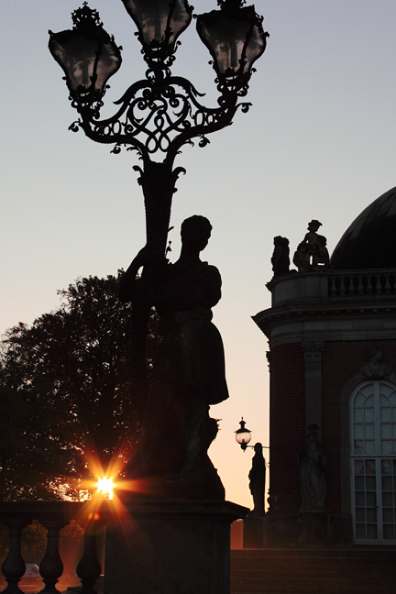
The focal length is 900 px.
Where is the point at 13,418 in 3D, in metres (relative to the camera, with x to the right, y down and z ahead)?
(-5.89, 3.87, 28.80)

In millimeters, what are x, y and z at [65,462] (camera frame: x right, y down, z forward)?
(-4048, 5057, 27600)

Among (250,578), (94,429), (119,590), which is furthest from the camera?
(94,429)

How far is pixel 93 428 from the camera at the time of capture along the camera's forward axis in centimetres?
2706

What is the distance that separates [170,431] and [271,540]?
79.7 feet

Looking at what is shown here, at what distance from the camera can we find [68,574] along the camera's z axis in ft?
120

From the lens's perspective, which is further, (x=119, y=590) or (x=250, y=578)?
(x=250, y=578)

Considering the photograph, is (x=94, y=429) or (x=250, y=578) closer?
(x=250, y=578)

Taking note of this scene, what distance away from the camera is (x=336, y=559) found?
23840mm

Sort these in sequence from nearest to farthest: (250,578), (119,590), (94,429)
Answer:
(119,590) < (250,578) < (94,429)

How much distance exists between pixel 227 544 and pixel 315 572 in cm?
1706

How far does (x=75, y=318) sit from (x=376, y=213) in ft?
47.3

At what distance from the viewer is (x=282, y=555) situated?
24964 millimetres

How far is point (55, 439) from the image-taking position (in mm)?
28116

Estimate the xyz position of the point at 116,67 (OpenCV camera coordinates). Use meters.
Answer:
(-0.73, -2.05, 8.09)

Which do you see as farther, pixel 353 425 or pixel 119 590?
pixel 353 425

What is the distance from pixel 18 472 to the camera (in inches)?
1107

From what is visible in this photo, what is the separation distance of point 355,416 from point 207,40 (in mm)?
23728

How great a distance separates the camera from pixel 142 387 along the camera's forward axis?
23.3 feet

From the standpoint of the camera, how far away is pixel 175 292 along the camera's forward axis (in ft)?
23.2

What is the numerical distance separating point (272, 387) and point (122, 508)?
26.0m

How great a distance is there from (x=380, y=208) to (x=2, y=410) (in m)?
17.6

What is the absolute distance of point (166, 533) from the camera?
6.38m
